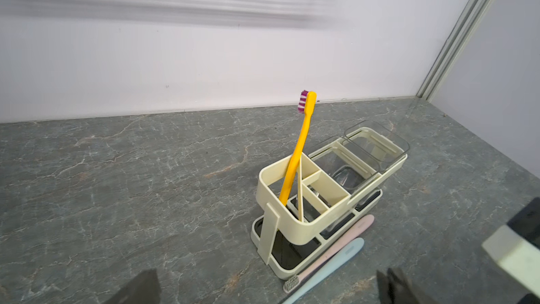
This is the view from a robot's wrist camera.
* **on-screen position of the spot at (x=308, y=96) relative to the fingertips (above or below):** above
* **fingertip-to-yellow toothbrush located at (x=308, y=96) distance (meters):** 0.19
